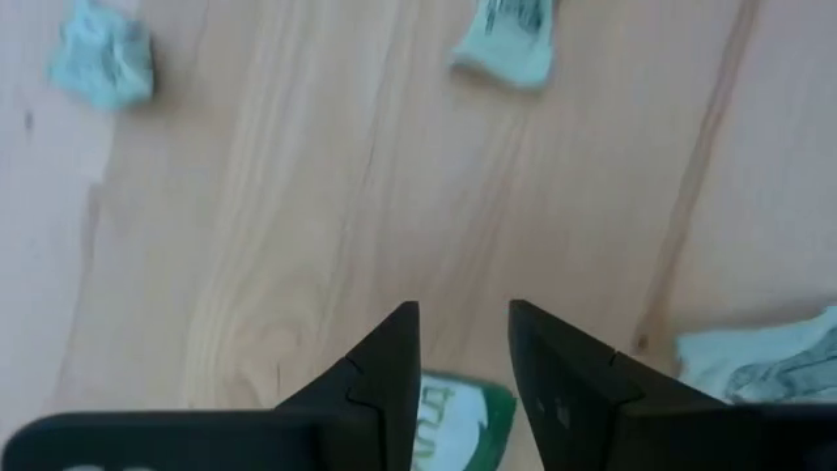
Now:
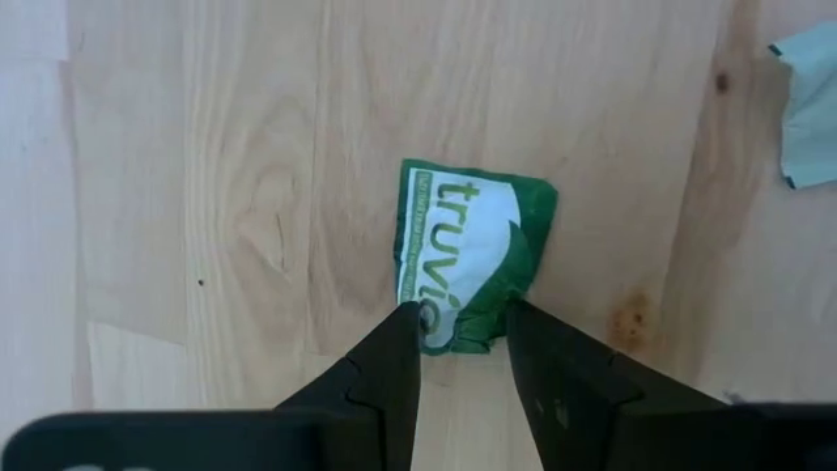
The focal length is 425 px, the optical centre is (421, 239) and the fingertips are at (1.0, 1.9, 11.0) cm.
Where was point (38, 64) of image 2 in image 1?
[74, 181]
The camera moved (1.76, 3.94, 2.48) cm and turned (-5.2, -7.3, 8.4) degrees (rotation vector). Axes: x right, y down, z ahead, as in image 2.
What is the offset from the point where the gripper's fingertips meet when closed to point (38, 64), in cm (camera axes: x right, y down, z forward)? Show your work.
Match in image 1: (74, 181)
Lens distortion: small
Corrected for the turn = (74, 181) rotated by (5.2, 7.3, -8.4) degrees = (146, 192)
Disparity in y = 192 - 64 = 128 px
Pixels from centre = 192 - 239 = -47 px
Depth = (focal length × move down - pixels from centre × move ahead) / disparity = (425 × 3.94 - (-47) × 2.48) / 128 = (1674.5 - (-116.56)) / 128 = 1791.06 / 128 = 14.0 cm
Right of the camera ≈ -12.8 cm
Down from the camera ≈ -5.8 cm
Offset = (right, down, depth) - fingertips = (-12.8, -5.8, 14.0) - (1.0, 1.9, 11.0) = (-13.8, -7.7, 3.0) cm
Between the fingers? no
